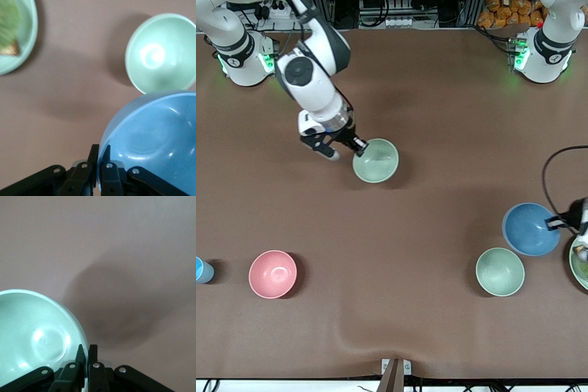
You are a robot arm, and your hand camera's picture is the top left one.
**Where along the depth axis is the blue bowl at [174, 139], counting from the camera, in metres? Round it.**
0.18 m

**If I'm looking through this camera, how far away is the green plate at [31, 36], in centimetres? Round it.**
27 cm

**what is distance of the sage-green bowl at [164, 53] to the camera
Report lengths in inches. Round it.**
11 in

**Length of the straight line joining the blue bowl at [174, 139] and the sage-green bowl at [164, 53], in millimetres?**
179 mm

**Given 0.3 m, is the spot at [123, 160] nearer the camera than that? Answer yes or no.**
yes

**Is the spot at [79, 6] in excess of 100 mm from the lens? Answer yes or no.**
yes

